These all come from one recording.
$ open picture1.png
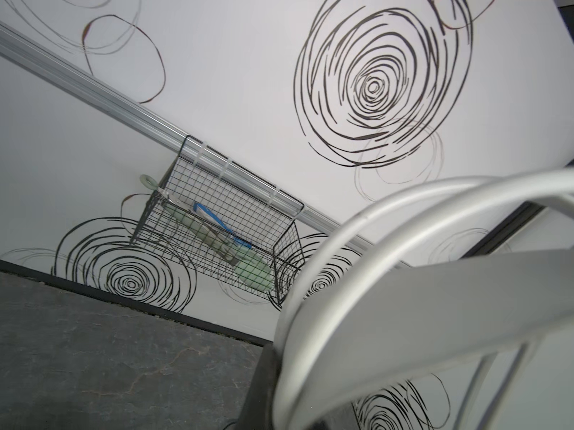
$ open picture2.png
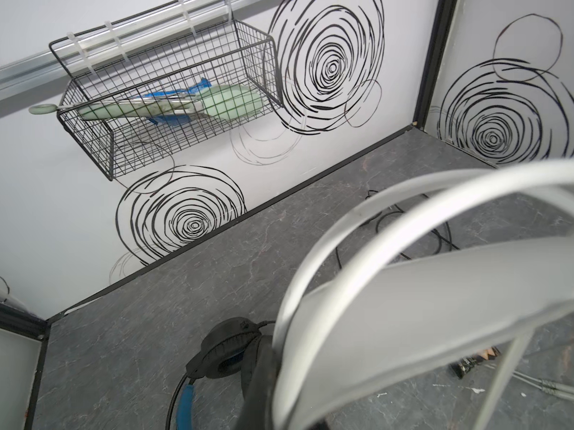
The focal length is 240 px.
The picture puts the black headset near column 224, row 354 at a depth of 359 mm.
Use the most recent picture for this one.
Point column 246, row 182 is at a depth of 652 mm.
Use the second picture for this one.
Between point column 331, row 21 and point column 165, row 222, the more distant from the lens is point column 165, row 222.
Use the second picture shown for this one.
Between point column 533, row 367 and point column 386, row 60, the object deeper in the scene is point column 386, row 60.
